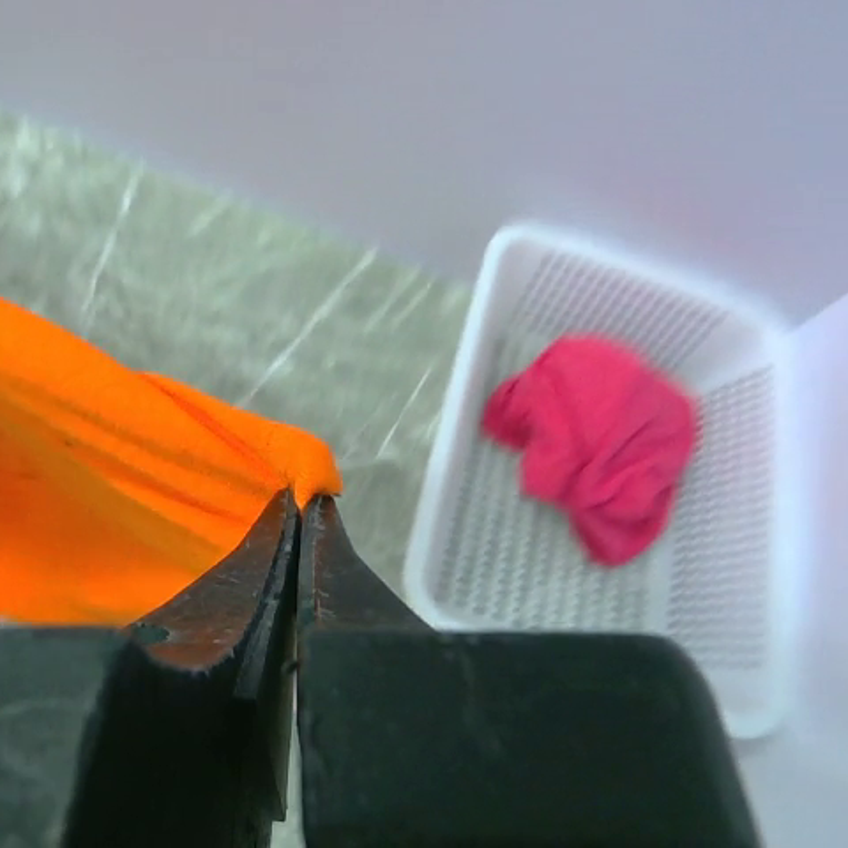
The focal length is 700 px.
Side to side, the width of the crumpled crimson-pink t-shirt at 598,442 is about 16.1 centimetres.
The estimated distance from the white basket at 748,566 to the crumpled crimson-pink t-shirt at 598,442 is 13.6 centimetres.
